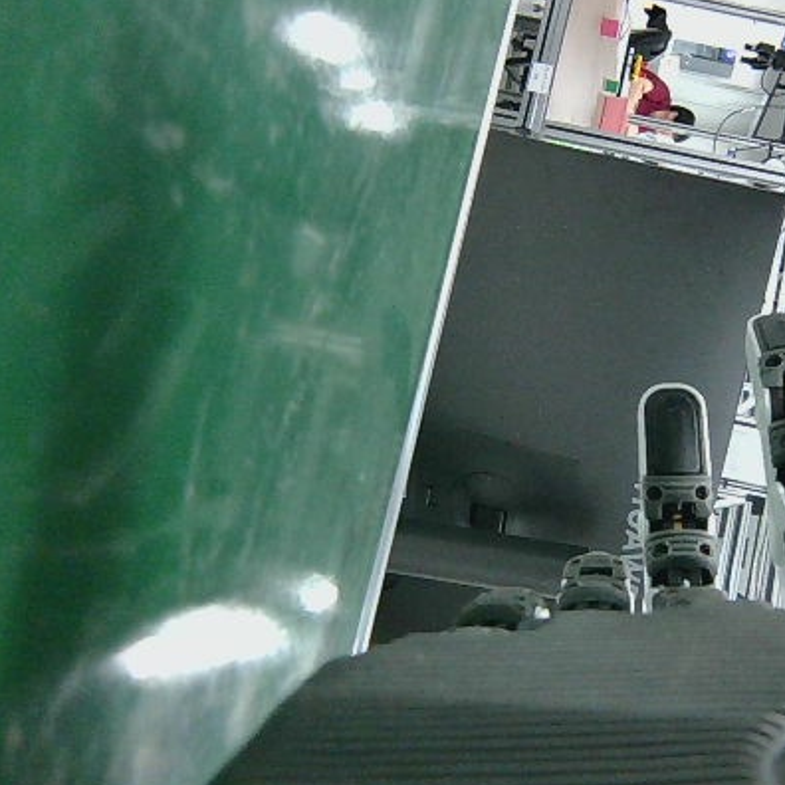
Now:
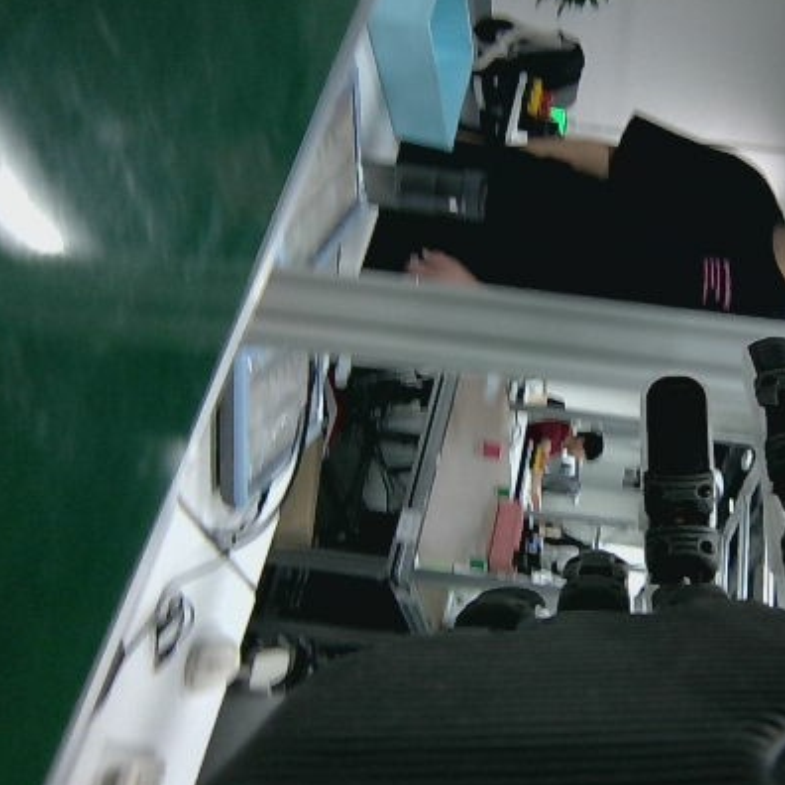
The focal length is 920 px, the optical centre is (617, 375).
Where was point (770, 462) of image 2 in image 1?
moved
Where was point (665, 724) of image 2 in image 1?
on the gripper
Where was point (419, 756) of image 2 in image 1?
on the gripper
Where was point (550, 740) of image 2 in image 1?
on the gripper
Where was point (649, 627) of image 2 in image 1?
on the gripper
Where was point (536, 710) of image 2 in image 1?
on the gripper
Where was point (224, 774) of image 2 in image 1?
on the gripper
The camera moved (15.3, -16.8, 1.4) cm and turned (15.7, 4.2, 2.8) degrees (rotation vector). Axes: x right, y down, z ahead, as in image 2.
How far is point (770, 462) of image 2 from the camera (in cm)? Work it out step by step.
Same point in image 1: it moved, so can't triangulate
Depth ~ 20.4 cm
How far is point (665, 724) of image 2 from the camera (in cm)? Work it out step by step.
Same point in image 1: it moves with the camera, so can't triangulate
Depth ~ 7.9 cm
